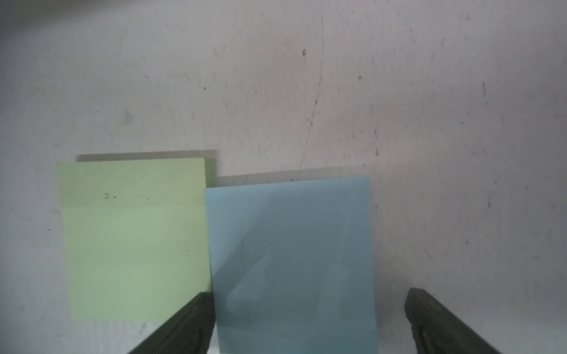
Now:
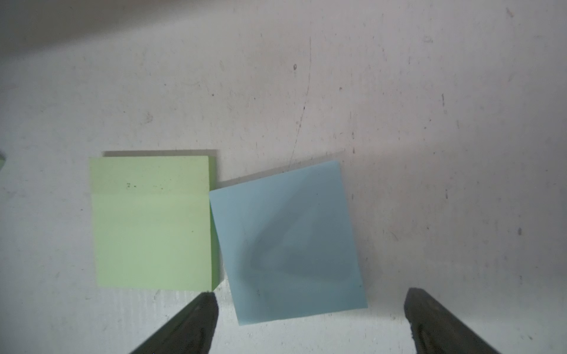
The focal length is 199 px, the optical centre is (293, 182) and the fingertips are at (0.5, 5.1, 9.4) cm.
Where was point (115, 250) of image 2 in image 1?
[92, 276]
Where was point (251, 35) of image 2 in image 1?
[250, 15]
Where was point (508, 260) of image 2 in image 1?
[563, 279]
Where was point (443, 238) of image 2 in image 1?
[485, 254]
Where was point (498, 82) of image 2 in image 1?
[550, 66]
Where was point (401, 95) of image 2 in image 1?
[434, 84]
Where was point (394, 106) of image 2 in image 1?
[426, 98]
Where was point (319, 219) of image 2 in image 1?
[338, 236]
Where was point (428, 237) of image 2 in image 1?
[467, 253]
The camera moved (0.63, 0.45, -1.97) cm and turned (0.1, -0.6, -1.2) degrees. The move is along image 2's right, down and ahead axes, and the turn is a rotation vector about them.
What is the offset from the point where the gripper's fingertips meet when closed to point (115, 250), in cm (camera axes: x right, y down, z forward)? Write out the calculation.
Same point in image 1: (92, 276)
Lens distortion: small
Corrected for the turn = (92, 276) rotated by (-0.1, 0.6, 1.2) degrees = (94, 271)
Shift in x = 94 - 115 = -21 px
Pixels from centre = 94 - 293 = -199 px
Depth = (focal length * move right - pixels from centre * move ahead) / shift = (199 * 0.63 - (-199) * (-1.97)) / (-21) = (125.37 - 392.03) / (-21) = -266.66 / (-21) = 12.7 cm
Right of the camera ~ -11.5 cm
Down from the camera ~ 4.0 cm
From the fingertips = (right, down, depth) - fingertips = (-11.5, 4.0, 12.7) - (0.5, 5.1, 9.4) = (-12.0, -1.1, 3.3) cm
Is that point where the fingertips would close? no
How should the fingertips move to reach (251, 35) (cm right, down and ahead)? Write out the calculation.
Same point in image 1: (250, 15)
Lens distortion: small
Corrected for the turn = (250, 15) rotated by (-0.1, 0.6, 1.2) degrees = (256, 15)
Shift in y = 15 - 35 = -20 px
Pixels from centre = 15 - 182 = -167 px
Depth = (focal length * move down - pixels from centre * move ahead) / shift = (199 * 0.45 - (-167) * (-1.97)) / (-20) = (89.55 - 328.99) / (-20) = -239.44 / (-20) = 12.0 cm
Right of the camera ~ -2.6 cm
Down from the camera ~ -8.3 cm
From the fingertips = (right, down, depth) - fingertips = (-2.6, -8.3, 12.0) - (0.5, 5.1, 9.4) = (-3.1, -13.4, 2.6) cm
Is that point where the fingertips would close? no
